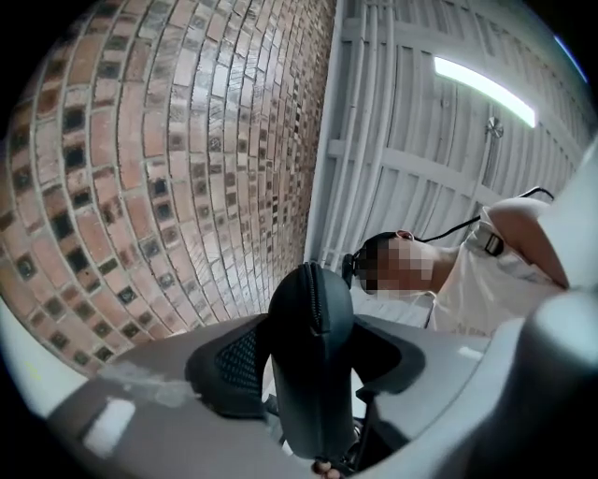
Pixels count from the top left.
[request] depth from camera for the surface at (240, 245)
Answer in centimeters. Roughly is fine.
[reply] 60
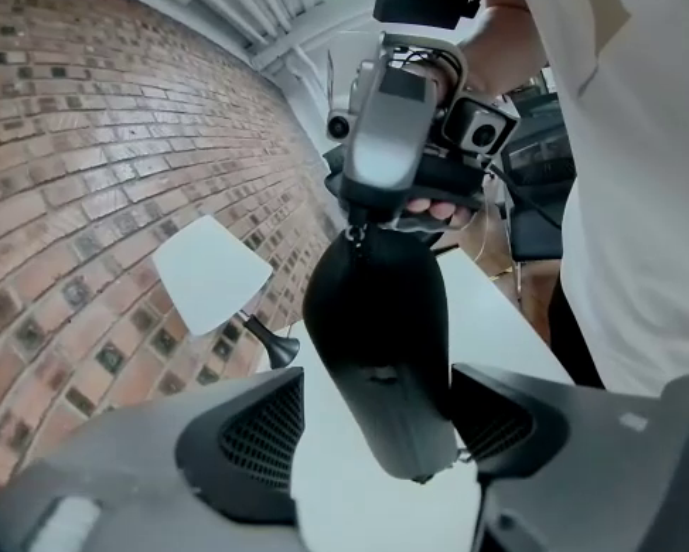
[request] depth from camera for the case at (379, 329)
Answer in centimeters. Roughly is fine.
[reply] 7
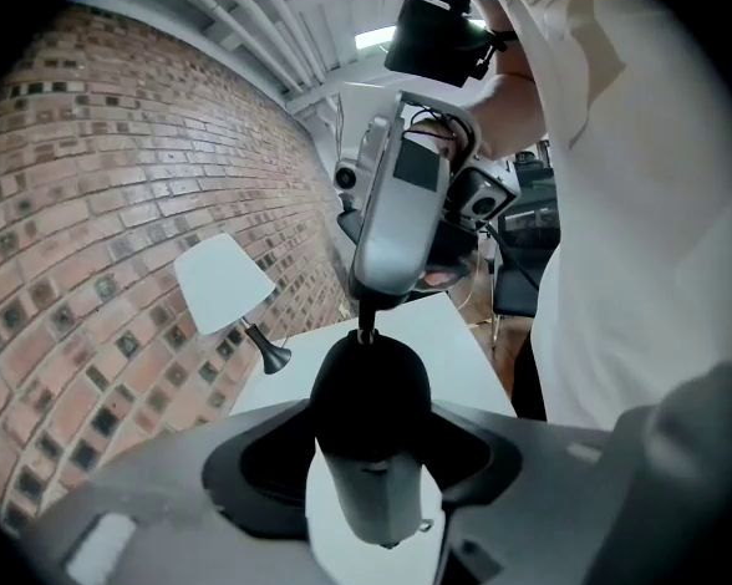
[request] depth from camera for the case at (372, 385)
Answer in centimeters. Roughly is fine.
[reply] 8
